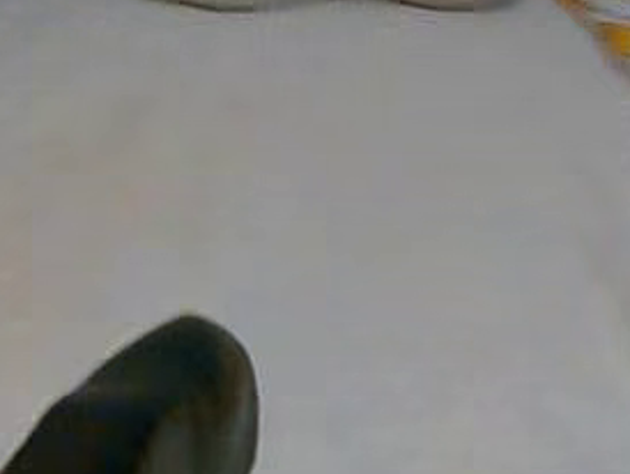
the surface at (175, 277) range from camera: 55.2 cm
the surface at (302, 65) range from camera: 91.7 cm
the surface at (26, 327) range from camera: 50.3 cm
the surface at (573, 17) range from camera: 109.5 cm
